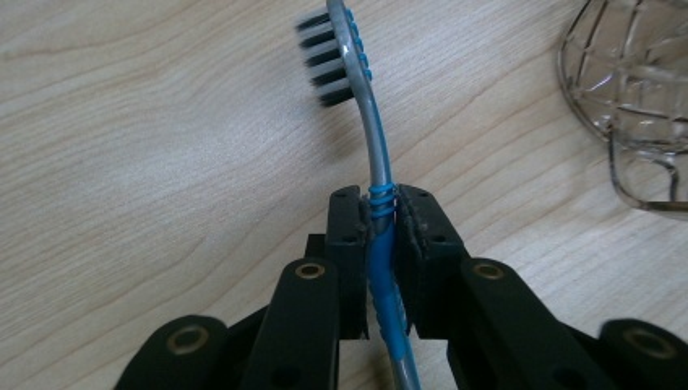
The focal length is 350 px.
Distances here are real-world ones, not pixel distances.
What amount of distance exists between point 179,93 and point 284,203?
0.057 m

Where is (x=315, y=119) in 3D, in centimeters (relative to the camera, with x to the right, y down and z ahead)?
(-1.1, -2.8, 13.1)

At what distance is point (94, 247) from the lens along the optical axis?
0.122 metres

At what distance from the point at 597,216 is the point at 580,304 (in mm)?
33

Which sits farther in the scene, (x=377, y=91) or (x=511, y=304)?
(x=377, y=91)

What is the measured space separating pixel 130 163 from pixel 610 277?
179 mm

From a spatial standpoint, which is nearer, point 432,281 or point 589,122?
point 432,281

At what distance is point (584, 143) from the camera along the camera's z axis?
13.3 cm

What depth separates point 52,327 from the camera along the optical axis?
0.118m

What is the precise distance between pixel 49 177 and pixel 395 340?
131 mm

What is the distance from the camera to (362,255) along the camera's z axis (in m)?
0.079

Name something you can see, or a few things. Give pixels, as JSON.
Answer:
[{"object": "clear glass mug", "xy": [636, 90]}]

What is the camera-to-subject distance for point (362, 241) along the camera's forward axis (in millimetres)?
80

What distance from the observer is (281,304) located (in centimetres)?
6.3

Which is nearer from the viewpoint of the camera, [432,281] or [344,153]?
[432,281]

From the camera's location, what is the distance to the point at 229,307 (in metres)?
0.121

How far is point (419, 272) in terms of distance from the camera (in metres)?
0.078

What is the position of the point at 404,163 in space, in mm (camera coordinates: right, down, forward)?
(22, -12, 130)
